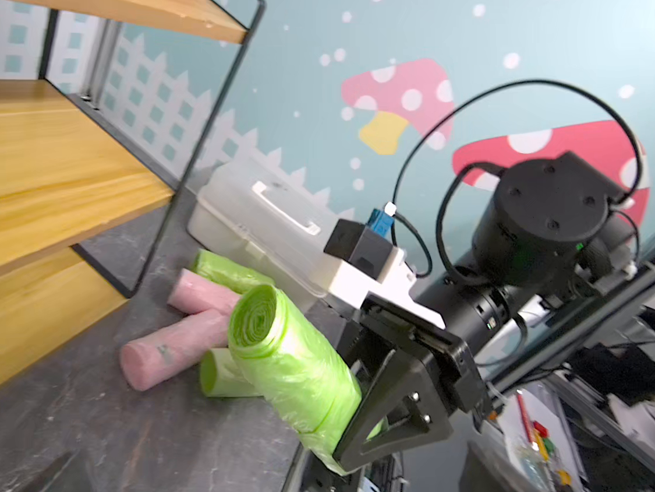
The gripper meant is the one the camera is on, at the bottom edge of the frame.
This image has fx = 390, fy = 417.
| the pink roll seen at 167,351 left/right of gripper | left |
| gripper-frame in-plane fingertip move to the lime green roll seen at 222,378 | left by 5.8 cm, down by 24.2 cm |
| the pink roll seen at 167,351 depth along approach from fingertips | 28.5 cm |
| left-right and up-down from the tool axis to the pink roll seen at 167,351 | left by 11.7 cm, down by 20.1 cm |
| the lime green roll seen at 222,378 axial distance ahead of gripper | 28.8 cm |
